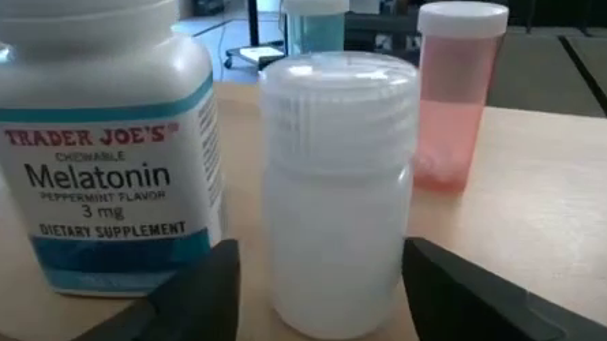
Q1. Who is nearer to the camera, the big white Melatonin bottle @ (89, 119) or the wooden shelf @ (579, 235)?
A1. The big white Melatonin bottle is in front.

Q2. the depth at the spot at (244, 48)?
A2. 383.2 centimetres, roughly.

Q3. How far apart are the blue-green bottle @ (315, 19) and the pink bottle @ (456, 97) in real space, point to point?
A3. roughly 6.2 centimetres

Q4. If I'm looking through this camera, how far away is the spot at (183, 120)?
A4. Roughly 9.5 centimetres.

